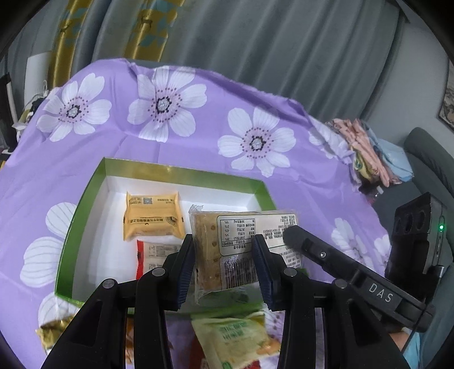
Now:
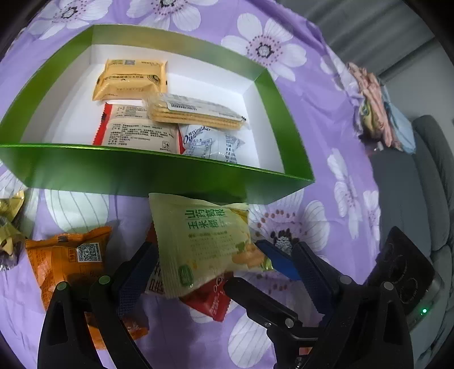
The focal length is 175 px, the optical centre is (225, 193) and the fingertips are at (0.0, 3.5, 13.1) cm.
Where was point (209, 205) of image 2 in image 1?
[235, 320]
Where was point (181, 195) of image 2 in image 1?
[214, 318]
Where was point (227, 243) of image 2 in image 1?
[251, 344]
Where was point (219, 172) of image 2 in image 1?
[240, 305]
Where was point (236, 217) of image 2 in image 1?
[255, 324]
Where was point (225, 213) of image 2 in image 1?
[247, 324]
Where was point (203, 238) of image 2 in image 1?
[235, 344]
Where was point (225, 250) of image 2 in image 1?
[250, 348]
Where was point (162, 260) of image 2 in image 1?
[208, 361]
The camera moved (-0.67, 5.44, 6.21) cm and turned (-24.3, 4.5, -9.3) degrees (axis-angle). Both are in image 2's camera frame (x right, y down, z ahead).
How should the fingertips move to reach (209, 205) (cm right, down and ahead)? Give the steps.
Same point in image 1: (235, 320)
Lens distortion: too large to triangulate
Estimated depth ≈ 14.7 cm
Right of the camera = (x - centre x) · depth / focal length = (209 - 225) · 14.7 / 175 = -1.3 cm
Down from the camera = (y - centre y) · depth / focal length = (205 - 193) · 14.7 / 175 = 1.0 cm
Offset = (right, down, depth) - fingertips = (-1.3, 1.0, 14.7) - (0.0, 3.5, 13.1) = (-1.3, -2.5, 1.6) cm
Between the fingers? no
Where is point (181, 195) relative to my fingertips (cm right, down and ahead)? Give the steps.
Same point in image 1: (214, 318)
Lens distortion: too large to triangulate
Estimated depth ≈ 14.5 cm
Right of the camera ≈ -3.8 cm
Down from the camera ≈ 0.2 cm
Offset = (right, down, depth) - fingertips = (-3.8, 0.2, 14.5) - (0.0, 3.5, 13.1) = (-3.8, -3.3, 1.4) cm
Between the fingers? no
